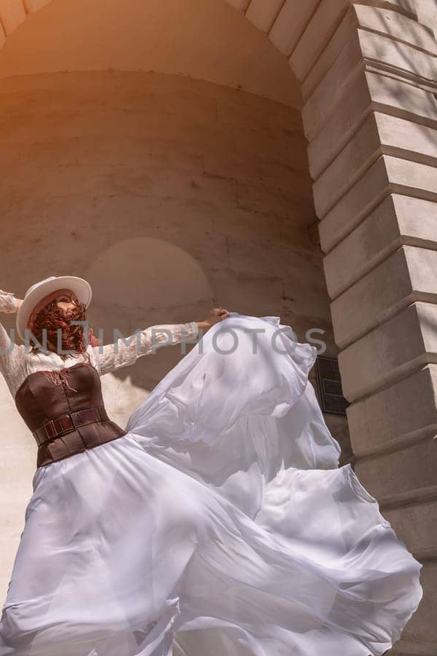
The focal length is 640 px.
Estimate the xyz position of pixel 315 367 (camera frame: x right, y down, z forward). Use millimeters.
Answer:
(1017, 427, 6949)

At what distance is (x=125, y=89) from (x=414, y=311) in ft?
16.7

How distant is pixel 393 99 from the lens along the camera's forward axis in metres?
4.92

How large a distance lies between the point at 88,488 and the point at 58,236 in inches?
179

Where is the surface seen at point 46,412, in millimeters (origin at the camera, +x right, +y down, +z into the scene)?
(-801, 395, 2912)

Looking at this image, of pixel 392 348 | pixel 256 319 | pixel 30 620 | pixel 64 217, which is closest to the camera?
pixel 30 620

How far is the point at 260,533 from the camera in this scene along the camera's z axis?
2.95 metres

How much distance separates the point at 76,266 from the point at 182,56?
3073 millimetres

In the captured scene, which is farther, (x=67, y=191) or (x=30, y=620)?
(x=67, y=191)

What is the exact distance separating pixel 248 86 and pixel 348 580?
6.78 m

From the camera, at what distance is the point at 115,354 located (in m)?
3.43

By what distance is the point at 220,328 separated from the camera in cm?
350

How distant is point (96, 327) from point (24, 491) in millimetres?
1748

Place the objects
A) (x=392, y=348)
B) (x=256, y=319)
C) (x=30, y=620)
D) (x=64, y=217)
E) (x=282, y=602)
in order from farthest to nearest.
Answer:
(x=64, y=217) → (x=392, y=348) → (x=256, y=319) → (x=282, y=602) → (x=30, y=620)

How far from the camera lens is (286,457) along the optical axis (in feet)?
11.4

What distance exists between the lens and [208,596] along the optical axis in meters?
2.85

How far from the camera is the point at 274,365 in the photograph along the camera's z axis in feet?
11.3

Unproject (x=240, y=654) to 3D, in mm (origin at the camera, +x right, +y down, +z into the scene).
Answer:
(94, 1477, 2895)

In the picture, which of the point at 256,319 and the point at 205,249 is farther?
the point at 205,249

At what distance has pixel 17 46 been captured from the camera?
288 inches

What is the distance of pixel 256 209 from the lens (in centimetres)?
766

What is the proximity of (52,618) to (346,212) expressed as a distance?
142 inches

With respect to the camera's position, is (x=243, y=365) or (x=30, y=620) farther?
(x=243, y=365)
